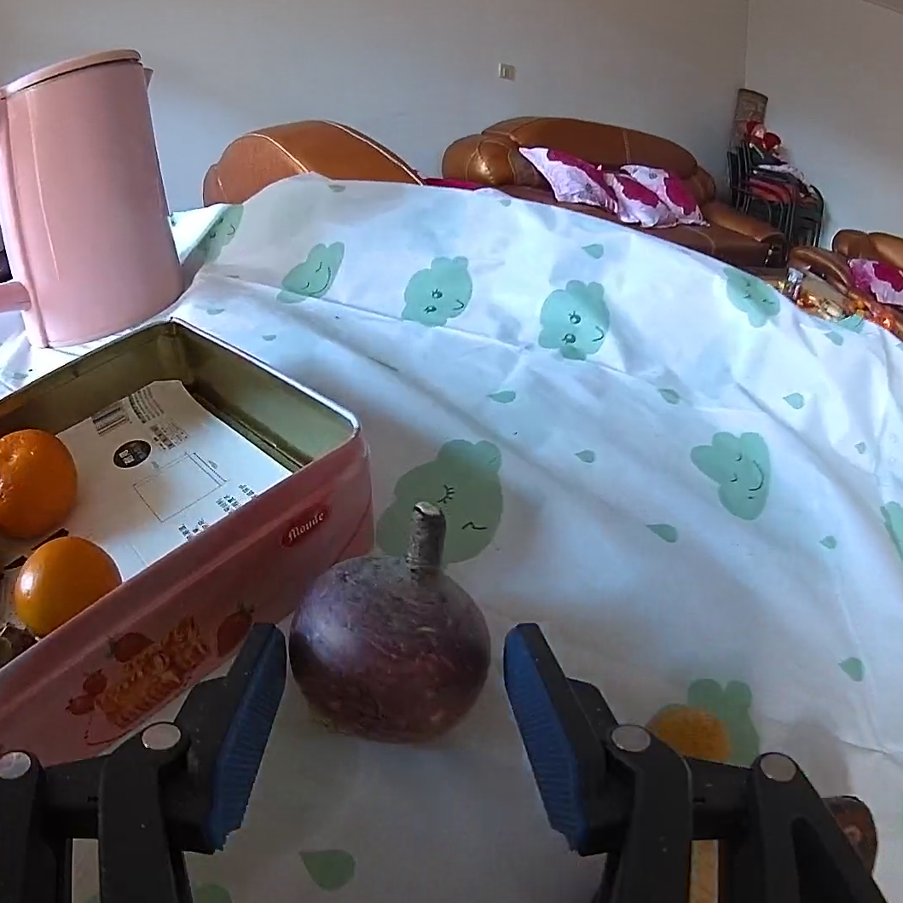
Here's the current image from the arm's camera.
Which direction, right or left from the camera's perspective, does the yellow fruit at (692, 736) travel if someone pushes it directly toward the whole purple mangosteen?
Left
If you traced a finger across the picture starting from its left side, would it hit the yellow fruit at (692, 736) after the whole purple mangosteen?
Yes
